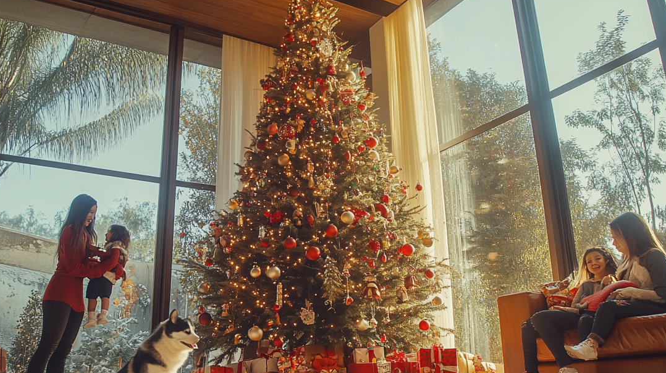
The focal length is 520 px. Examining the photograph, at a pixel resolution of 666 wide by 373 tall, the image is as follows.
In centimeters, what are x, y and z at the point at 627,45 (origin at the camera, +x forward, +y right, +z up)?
(389, 206, 99)

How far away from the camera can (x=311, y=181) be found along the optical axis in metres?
3.71

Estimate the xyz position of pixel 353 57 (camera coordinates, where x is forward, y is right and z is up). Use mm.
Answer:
(6247, 233, 1524)

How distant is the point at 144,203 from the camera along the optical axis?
198 inches

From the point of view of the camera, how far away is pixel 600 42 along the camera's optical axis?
13.3ft

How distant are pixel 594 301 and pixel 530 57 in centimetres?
238

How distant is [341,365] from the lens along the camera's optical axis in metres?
3.44

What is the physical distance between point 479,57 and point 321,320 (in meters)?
2.87

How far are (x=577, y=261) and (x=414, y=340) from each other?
1.35 metres

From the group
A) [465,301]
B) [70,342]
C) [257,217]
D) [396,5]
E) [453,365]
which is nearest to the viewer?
[70,342]

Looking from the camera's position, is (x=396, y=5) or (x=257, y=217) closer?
(x=257, y=217)

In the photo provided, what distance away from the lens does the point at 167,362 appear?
2236 mm

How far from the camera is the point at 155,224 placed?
5.00 meters

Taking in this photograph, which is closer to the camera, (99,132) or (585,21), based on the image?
(585,21)

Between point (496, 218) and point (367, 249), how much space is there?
4.62ft

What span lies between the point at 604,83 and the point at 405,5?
2.27 metres

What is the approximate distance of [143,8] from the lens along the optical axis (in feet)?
17.7

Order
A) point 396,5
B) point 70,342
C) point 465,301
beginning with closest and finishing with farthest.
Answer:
point 70,342 → point 465,301 → point 396,5

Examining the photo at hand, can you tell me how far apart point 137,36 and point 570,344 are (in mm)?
4872

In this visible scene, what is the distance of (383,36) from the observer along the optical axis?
579 centimetres

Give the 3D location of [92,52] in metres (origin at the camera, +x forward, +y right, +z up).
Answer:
(5.09, -2.41, 1.35)

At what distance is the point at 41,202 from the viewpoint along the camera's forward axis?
4522 mm

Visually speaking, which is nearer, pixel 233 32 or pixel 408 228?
pixel 408 228
